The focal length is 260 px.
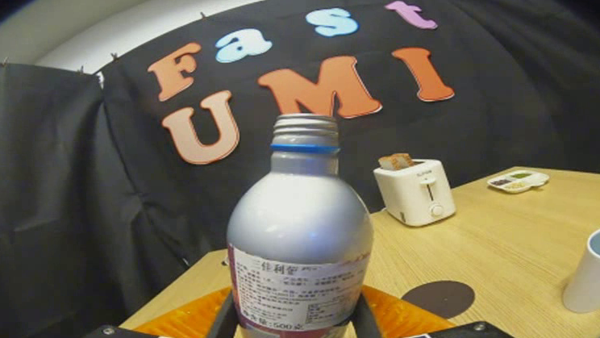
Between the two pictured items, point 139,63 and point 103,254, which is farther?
point 139,63

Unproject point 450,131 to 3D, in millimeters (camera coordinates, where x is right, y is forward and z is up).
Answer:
(519, 804, 164)

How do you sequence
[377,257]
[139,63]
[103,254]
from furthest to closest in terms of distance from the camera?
[139,63]
[103,254]
[377,257]

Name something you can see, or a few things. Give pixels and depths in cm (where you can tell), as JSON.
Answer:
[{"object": "white toaster", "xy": [416, 192], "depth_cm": 53.1}, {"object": "wooden table", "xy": [489, 251], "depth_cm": 33.7}, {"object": "silver bottle", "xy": [299, 234], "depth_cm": 9.1}, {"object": "dark round coaster", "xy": [438, 297], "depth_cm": 29.2}, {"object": "small white dish", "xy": [518, 181]}]

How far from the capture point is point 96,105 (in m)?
1.012

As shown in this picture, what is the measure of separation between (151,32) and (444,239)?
1719mm

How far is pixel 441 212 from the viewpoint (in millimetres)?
522

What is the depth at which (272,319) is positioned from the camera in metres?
0.096

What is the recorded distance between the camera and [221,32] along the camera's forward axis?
971 mm

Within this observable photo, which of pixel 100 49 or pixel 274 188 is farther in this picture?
pixel 100 49

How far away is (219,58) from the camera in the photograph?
0.978 metres

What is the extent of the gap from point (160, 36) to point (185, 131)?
629 mm

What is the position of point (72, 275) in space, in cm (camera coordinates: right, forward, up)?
(-85.3, 62.6, -42.5)

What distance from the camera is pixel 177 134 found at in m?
1.041

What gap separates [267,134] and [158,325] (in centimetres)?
90.1

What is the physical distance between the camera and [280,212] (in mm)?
96

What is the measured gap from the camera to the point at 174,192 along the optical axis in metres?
1.086

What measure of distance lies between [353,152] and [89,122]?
1201 mm
